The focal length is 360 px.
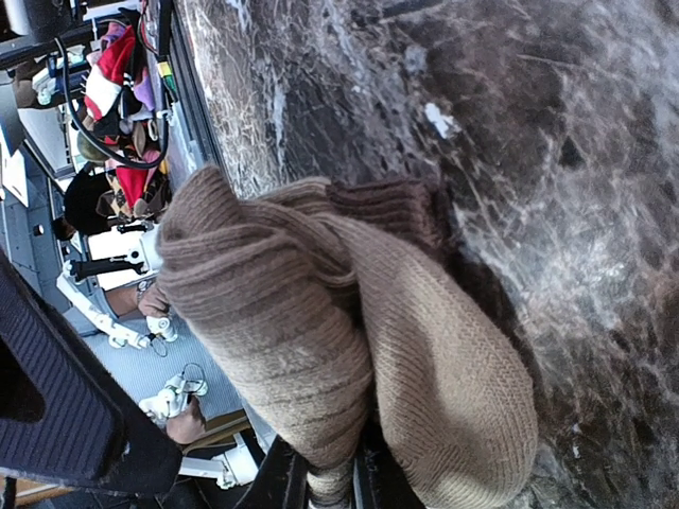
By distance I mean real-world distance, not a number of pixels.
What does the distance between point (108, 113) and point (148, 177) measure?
0.124m

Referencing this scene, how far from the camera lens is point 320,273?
0.061 m

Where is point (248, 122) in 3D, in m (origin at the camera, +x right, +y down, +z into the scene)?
(-0.031, -0.050, 0.129)

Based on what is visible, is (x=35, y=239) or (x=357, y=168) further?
(x=35, y=239)

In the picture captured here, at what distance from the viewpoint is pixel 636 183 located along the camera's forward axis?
0.029 meters

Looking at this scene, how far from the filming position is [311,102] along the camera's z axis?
3.34 inches

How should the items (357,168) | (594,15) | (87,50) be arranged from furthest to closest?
(87,50) > (357,168) > (594,15)

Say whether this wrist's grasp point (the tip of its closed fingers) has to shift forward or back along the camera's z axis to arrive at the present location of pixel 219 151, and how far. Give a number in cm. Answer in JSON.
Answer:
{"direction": "forward", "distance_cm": 8.9}

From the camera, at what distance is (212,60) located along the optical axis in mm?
149

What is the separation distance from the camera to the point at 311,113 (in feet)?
0.285

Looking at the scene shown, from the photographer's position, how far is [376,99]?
6.4 cm

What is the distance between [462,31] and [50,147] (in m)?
4.437

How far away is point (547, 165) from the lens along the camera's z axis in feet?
0.128

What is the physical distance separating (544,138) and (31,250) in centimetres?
515.8

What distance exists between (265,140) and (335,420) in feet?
0.308

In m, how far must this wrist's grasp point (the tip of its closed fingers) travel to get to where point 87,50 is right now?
0.718

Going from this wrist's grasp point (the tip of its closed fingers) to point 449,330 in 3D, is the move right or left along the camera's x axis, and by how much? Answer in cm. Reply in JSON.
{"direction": "right", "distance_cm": 1.8}

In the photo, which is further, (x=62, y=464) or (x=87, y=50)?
(x=87, y=50)

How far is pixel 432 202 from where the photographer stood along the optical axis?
60mm

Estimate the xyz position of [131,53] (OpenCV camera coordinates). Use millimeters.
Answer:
(-299, -303, 434)

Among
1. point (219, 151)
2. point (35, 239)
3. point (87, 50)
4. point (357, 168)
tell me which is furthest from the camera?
point (35, 239)

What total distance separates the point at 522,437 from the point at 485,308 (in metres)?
0.023

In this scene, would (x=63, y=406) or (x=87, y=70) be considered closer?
(x=63, y=406)

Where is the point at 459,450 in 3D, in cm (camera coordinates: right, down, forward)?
(2.3, 3.4, 5.5)

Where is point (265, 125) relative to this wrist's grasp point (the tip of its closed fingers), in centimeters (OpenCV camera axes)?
(-2.2, -9.5, 2.2)

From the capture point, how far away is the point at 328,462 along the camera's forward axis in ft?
0.220

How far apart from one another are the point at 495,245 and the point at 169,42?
300mm
